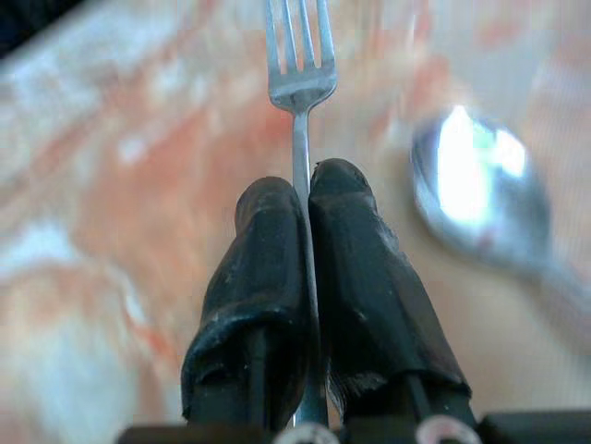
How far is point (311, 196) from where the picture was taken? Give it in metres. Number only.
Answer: 0.092
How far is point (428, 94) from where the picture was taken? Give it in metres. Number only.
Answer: 0.168
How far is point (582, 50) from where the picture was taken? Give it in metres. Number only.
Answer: 0.165
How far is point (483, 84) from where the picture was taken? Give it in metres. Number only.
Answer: 0.164
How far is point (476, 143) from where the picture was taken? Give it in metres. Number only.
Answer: 0.115
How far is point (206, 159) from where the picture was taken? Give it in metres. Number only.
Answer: 0.175
